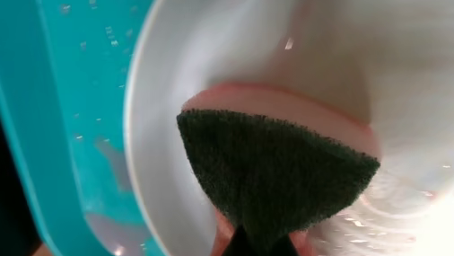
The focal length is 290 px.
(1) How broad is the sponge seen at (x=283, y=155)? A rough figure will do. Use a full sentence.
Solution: The estimated width of the sponge seen at (x=283, y=155) is 5cm.
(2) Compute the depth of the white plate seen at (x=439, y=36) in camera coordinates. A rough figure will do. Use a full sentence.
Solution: Looking through the camera, the white plate seen at (x=439, y=36) is about 8cm away.
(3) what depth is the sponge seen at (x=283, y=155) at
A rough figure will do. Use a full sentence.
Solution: The sponge seen at (x=283, y=155) lies at roughly 8cm from the camera.
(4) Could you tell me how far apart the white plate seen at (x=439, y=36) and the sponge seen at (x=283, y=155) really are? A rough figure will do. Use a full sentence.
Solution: The white plate seen at (x=439, y=36) and the sponge seen at (x=283, y=155) sit about 6cm from each other.
